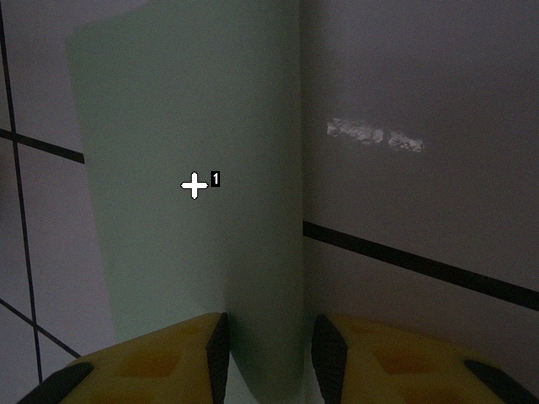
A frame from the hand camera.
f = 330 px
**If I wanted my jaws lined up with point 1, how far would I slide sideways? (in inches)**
Left: 1.0 in.

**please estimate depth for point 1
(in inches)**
3.9 in.

